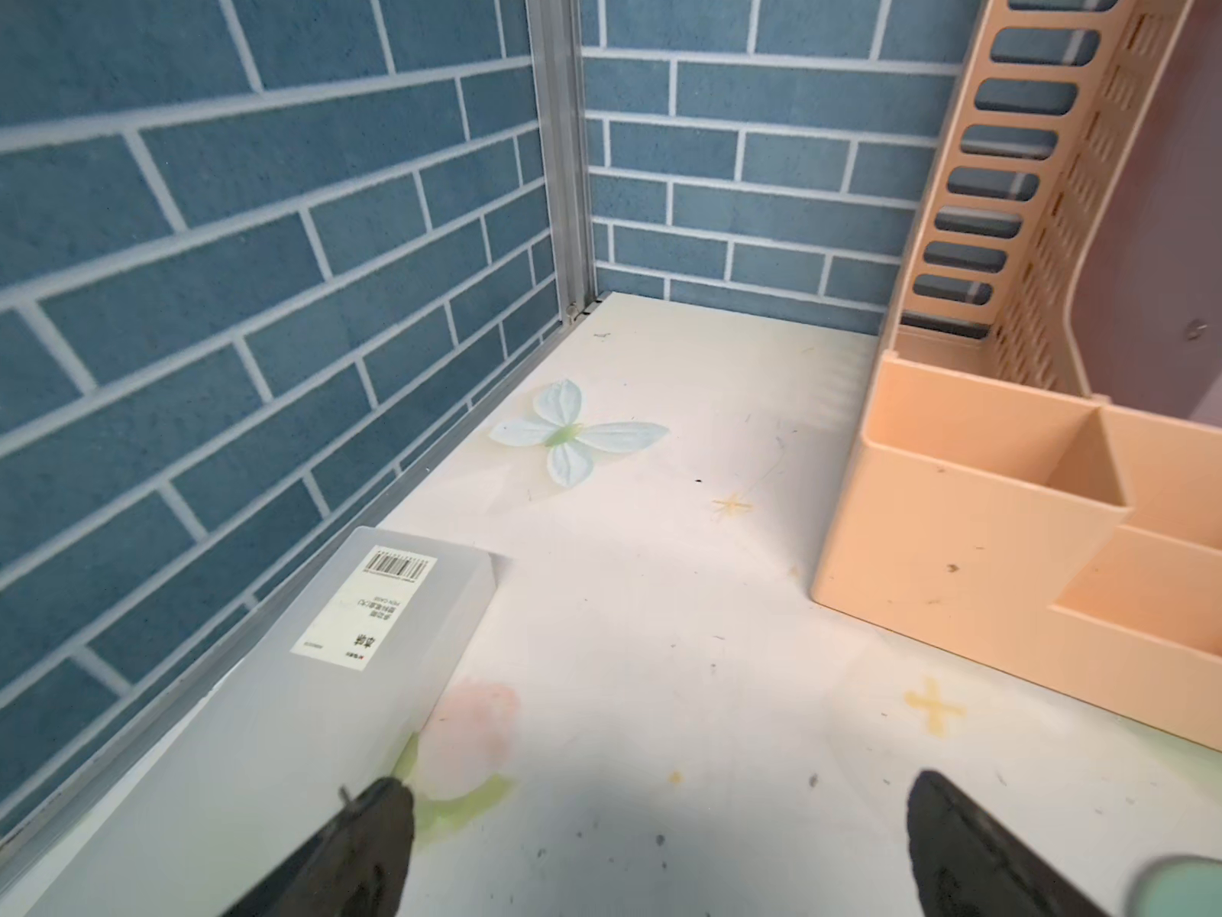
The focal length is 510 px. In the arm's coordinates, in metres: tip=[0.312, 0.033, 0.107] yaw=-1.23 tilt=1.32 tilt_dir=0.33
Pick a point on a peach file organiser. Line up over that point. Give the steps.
Peach file organiser: at (1170, 568)
Going straight down, the gripper lands: below the picture
Gap right in the picture ≈ 0.191 m
Gap up in the picture ≈ 0.087 m
Picture right, in the arm's axes = (cos(yaw), sin(yaw)) = (cos(-1.23), sin(-1.23)) = (0.334, -0.942)
Picture up, in the arm's axes = (-sin(yaw), cos(yaw)) = (0.942, 0.334)
Move = gap right × picture right + gap up × picture up = 0.191 × (0.334, -0.942) + 0.087 × (0.942, 0.334) = (0.146, -0.151) m
Target = tip + move = (0.312, 0.033) + (0.146, -0.151) = (0.458, -0.118) m
Length of the move = √(0.146² + (-0.151)²) = 0.210 m
Lined up before moving (within 0.02 m)? 0.210 ≥ 0.02, so no
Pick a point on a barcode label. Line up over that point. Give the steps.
Barcode label: at (406, 568)
Going straight down, the gripper lands: below the picture
Gap right in the picture ≈ -0.112 m
Gap up in the picture ≈ 0.116 m
Picture right, in the arm's axes = (cos(yaw), sin(yaw)) = (cos(-1.23), sin(-1.23)) = (0.334, -0.942)
Picture up, in the arm's axes = (-sin(yaw), cos(yaw)) = (0.942, 0.334)
Move = gap right × picture right + gap up × picture up = -0.112 × (0.334, -0.942) + 0.116 × (0.942, 0.334) = (0.072, 0.144) m
Target = tip + move = (0.312, 0.033) + (0.072, 0.144) = (0.384, 0.177) m
Length of the move = √(0.072² + 0.144²) = 0.161 m
Lined up before moving (within 0.02 m)? 0.161 ≥ 0.02, so no
